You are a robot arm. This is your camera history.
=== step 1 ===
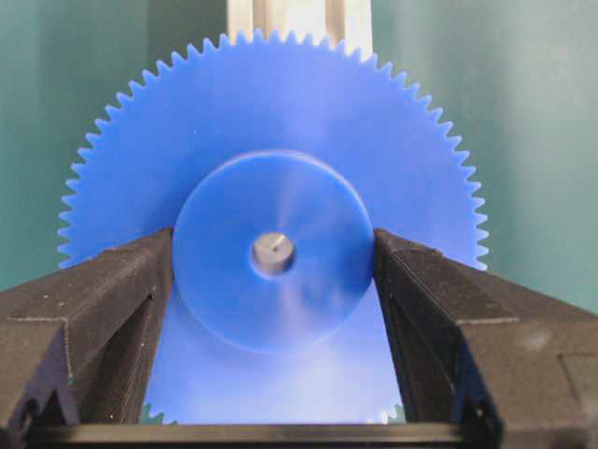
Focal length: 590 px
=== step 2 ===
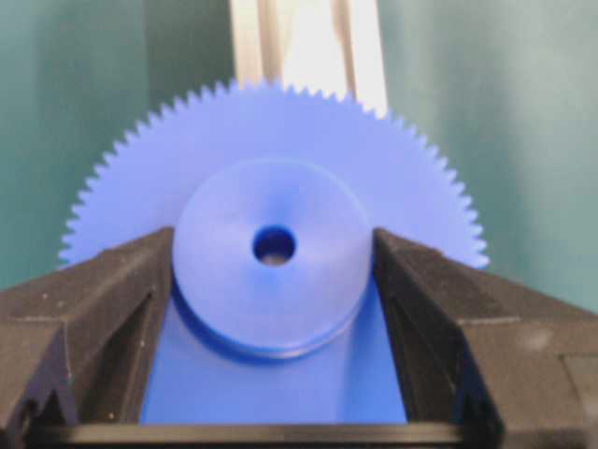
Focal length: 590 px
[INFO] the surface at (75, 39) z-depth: 22.9 cm.
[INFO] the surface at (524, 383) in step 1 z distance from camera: 8.8 cm.
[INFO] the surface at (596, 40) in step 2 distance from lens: 20.7 cm.
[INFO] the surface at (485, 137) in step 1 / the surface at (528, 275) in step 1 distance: 5.7 cm.
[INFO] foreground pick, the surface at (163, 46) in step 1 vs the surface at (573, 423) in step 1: The surface at (573, 423) in step 1.
